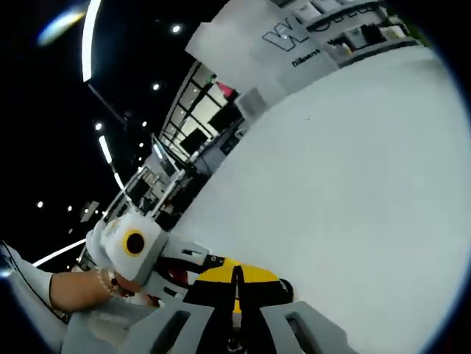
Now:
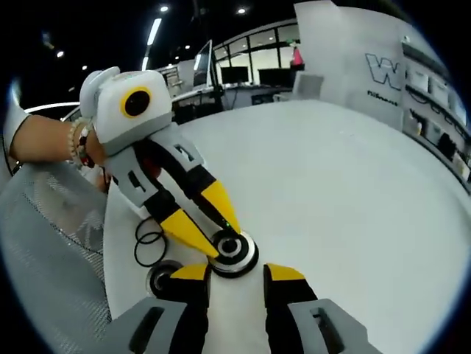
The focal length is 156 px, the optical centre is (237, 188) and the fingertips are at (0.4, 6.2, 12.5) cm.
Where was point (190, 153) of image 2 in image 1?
[196, 250]
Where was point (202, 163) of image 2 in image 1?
[208, 253]
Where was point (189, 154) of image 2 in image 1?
[196, 251]
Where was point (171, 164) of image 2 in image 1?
[189, 266]
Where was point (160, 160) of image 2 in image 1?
[181, 266]
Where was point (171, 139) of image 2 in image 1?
[177, 249]
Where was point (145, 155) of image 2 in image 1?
[168, 269]
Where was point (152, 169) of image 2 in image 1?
[180, 275]
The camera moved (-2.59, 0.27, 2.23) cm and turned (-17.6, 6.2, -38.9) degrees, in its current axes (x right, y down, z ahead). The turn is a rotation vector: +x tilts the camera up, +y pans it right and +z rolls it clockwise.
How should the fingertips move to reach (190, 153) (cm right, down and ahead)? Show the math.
Same point in image 1: (196, 250)
Lens distortion: too large to triangulate
Estimated depth ≈ 13.8 cm
Right of the camera ≈ -4.3 cm
Down from the camera ≈ -3.3 cm
From the fingertips = (right, down, depth) − fingertips = (-4.3, -3.3, 13.8) − (0.4, 6.2, 12.5) = (-4.7, -9.5, 1.3) cm
Would closing now pinch that exact spot? no
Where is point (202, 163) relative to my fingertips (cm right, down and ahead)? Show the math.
Same point in image 1: (208, 253)
Lens distortion: too large to triangulate
Estimated depth ≈ 13.8 cm
Right of the camera = (x − centre x) × depth ÷ focal length = (202 − 237) × 13.8 ÷ 156 = -3.1 cm
Down from the camera = (y − centre y) × depth ÷ focal length = (163 − 188) × 13.8 ÷ 156 = -2.2 cm
From the fingertips = (right, down, depth) − fingertips = (-3.1, -2.2, 13.8) − (0.4, 6.2, 12.5) = (-3.5, -8.4, 1.3) cm
Would closing now pinch that exact spot? no
